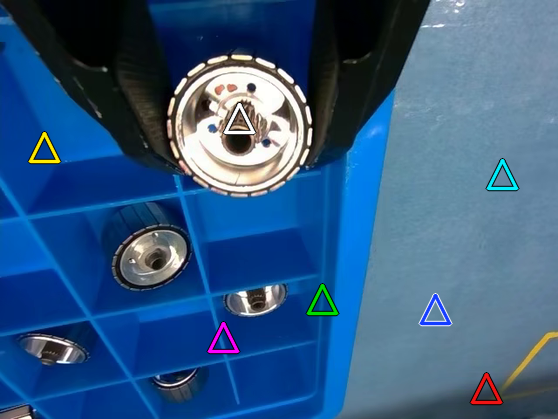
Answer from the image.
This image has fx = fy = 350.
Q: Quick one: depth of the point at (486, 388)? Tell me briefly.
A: Looks like 0.388 metres.
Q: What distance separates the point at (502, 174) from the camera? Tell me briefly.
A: That's 0.195 metres.
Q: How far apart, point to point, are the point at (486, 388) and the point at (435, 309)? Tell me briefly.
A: 0.210 metres
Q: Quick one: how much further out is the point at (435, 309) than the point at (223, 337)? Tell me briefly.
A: 0.093 metres behind.
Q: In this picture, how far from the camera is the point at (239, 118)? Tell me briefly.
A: Roughly 0.088 metres.
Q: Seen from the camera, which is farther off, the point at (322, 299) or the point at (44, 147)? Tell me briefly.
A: the point at (322, 299)
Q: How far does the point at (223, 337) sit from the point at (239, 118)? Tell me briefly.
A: 0.126 metres or so.
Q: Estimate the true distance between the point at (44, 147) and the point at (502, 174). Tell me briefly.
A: Estimated: 0.226 metres.
